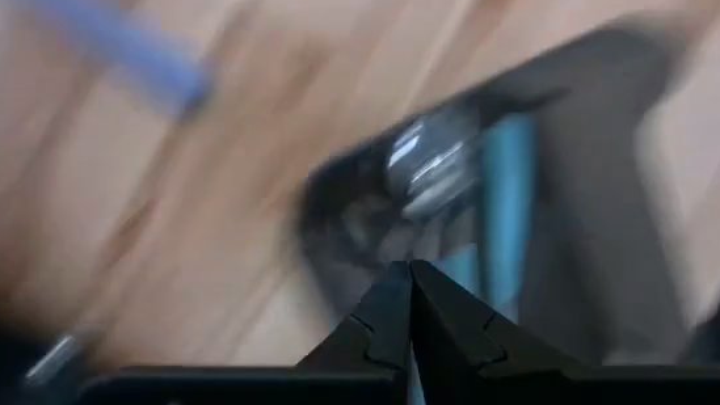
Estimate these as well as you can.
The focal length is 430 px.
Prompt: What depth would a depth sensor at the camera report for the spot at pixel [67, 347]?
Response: 19cm

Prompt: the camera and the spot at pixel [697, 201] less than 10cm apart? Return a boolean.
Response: False

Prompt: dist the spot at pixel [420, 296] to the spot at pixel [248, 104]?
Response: 13cm

